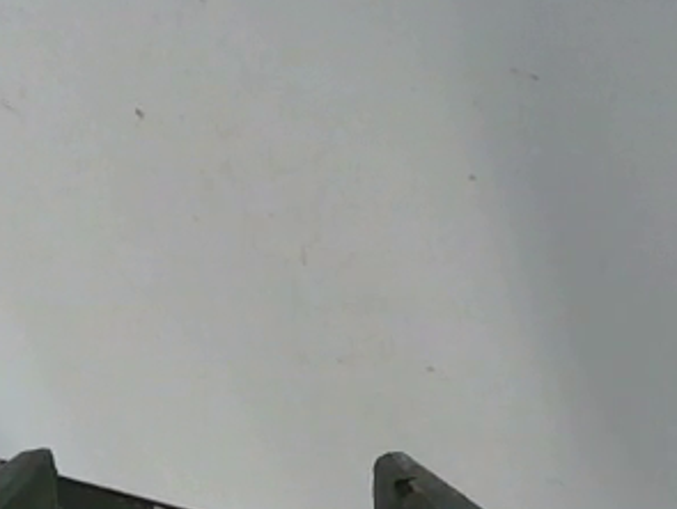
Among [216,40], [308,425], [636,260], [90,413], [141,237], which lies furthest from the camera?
[90,413]

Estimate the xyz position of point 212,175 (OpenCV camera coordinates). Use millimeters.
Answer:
(-47, -29, 336)

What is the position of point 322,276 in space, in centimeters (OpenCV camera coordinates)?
(-0.7, 0.9, 34.0)

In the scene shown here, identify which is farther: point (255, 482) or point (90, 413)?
point (90, 413)

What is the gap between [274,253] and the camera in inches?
13.59

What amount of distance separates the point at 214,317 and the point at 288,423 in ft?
0.20

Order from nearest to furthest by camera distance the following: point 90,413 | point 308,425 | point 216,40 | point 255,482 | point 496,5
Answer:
1. point 496,5
2. point 216,40
3. point 308,425
4. point 255,482
5. point 90,413

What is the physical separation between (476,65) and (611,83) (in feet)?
0.12

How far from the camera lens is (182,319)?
396mm

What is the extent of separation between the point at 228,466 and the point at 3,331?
14.7cm

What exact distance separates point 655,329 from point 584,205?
0.156ft

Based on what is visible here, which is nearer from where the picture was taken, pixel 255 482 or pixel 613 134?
pixel 613 134

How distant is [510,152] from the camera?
27.7 centimetres

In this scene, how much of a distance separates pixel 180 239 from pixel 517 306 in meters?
0.14

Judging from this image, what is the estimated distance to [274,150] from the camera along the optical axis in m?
0.32

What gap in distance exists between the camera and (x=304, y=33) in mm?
283

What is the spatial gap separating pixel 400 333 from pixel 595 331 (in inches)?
2.82

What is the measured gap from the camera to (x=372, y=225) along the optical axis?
316mm

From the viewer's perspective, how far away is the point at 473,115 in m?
0.27

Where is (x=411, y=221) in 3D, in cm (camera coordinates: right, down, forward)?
(2.3, -1.0, 30.7)

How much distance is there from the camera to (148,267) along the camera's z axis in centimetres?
38.5

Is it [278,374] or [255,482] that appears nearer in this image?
[278,374]

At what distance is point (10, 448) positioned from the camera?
0.57 metres
